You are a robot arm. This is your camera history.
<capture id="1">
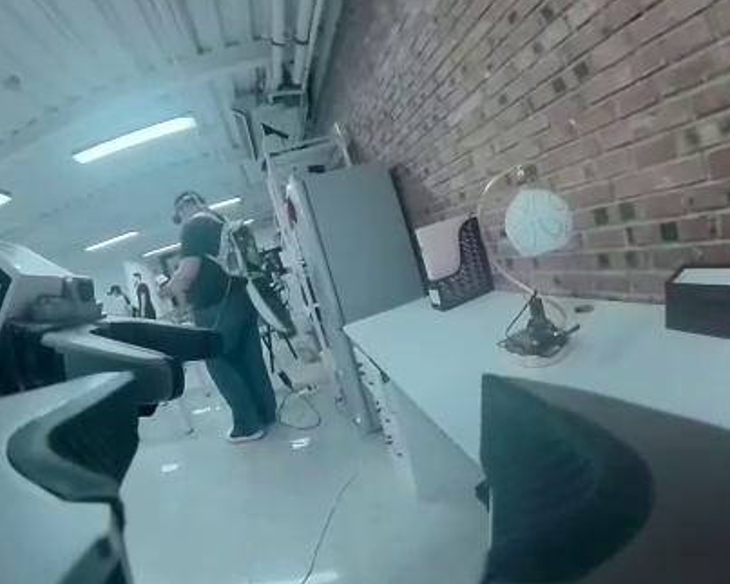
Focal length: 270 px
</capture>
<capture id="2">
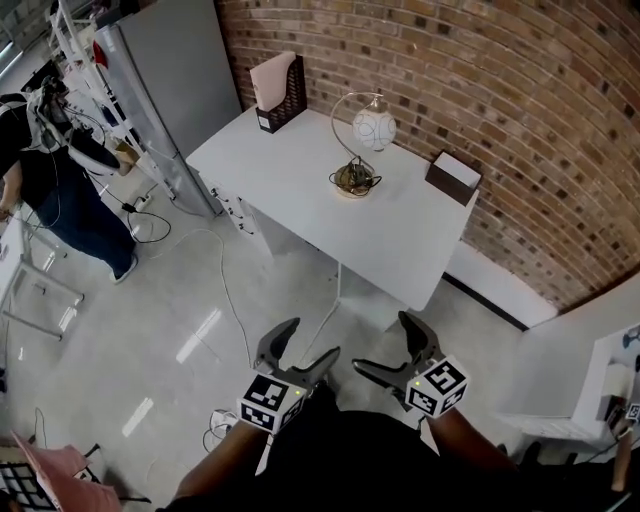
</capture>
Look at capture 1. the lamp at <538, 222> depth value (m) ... 0.47
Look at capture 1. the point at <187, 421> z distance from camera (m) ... 1.78
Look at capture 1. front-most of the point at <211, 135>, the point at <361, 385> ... point at <361, 385>
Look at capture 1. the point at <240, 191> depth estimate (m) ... 3.36
